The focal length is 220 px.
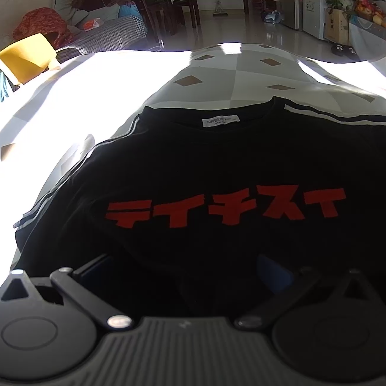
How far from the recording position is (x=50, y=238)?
0.189m

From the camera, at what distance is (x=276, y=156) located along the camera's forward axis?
0.199m

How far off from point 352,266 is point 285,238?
0.197 feet

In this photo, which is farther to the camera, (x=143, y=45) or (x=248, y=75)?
(x=143, y=45)

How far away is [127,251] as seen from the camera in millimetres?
159

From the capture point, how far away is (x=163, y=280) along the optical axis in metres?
0.145

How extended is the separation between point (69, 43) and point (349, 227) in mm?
1302

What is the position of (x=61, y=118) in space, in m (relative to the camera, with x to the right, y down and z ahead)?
(-0.272, -0.159, 0.384)

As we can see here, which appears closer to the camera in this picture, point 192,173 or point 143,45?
point 192,173

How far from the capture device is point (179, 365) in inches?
1.65

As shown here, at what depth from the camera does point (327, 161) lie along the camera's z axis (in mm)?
187

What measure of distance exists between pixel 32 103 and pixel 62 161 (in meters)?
0.254

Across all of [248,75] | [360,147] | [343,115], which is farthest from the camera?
[248,75]

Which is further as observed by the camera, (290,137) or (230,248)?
(290,137)

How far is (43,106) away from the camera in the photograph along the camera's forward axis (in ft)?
1.318

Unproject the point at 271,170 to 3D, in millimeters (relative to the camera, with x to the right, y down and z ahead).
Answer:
(71, -20, 190)

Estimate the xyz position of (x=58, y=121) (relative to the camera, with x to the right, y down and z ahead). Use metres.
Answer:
(-0.274, -0.150, 0.378)

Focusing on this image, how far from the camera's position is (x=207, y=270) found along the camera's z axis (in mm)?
143

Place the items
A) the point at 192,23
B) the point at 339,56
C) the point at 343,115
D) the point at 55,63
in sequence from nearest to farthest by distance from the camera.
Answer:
the point at 343,115, the point at 55,63, the point at 339,56, the point at 192,23

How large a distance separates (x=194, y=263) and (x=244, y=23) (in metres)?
3.640

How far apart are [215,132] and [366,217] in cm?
17.1

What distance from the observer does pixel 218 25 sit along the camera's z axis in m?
2.551

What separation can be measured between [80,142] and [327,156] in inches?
14.04
